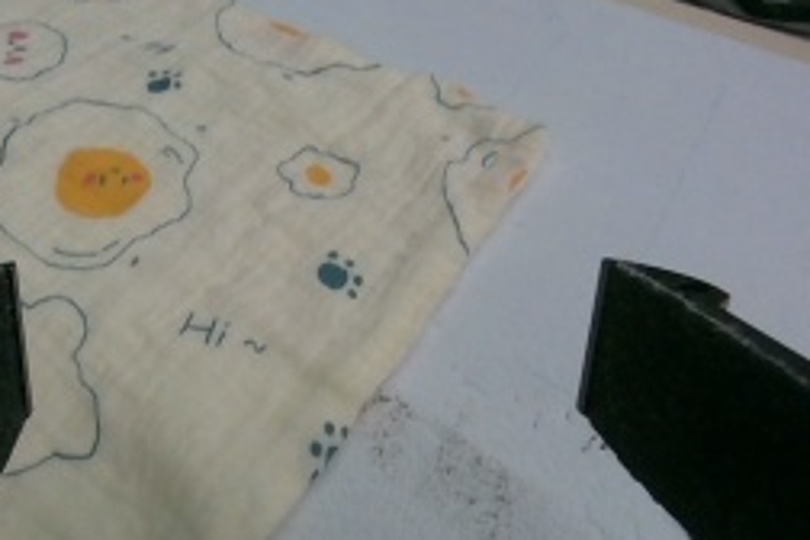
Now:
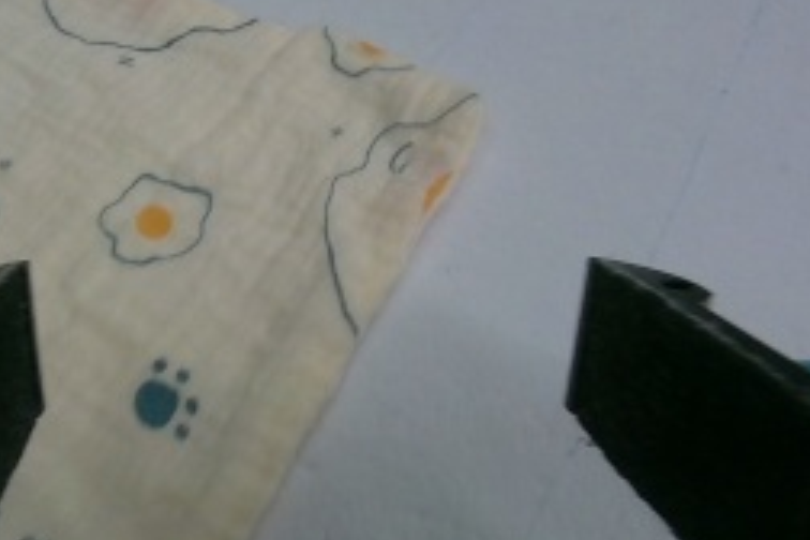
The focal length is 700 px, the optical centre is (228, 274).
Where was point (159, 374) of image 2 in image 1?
[333, 260]
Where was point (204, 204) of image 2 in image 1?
[353, 169]
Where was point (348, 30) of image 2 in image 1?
[447, 79]
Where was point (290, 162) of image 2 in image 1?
[413, 151]
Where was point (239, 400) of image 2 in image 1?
[392, 280]
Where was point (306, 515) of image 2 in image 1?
[446, 347]
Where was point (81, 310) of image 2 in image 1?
[272, 218]
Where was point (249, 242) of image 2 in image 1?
[388, 193]
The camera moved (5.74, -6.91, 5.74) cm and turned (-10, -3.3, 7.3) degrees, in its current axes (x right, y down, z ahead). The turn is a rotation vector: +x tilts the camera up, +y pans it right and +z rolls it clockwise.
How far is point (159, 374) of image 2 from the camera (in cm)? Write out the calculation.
Match in image 1: (333, 260)
Lens distortion: small
With the camera's turn undone = (333, 260) rotated by (10, 3.3, -7.3) degrees = (367, 119)
Shift in y = 119 - 374 = -255 px
Pixels from centre = 119 - 274 = -155 px
Depth = (focal length * move down - pixels from centre * move ahead) / shift = (700 * (-6.91) - (-155) * 5.74) / (-255) = (-4837 - (-889.7)) / (-255) = -3947.3 / (-255) = 15.5 cm
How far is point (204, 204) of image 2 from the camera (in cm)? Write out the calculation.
Match in image 1: (353, 169)
Lens distortion: small
With the camera's turn undone = (353, 169) rotated by (10, 3.3, -7.3) degrees = (378, 19)
Shift in y = 19 - 204 = -185 px
Pixels from centre = 19 - 274 = -255 px
Depth = (focal length * move down - pixels from centre * move ahead) / shift = (700 * (-6.91) - (-255) * 5.74) / (-185) = (-4837 - (-1463.7)) / (-185) = -3373.3 / (-185) = 18.2 cm
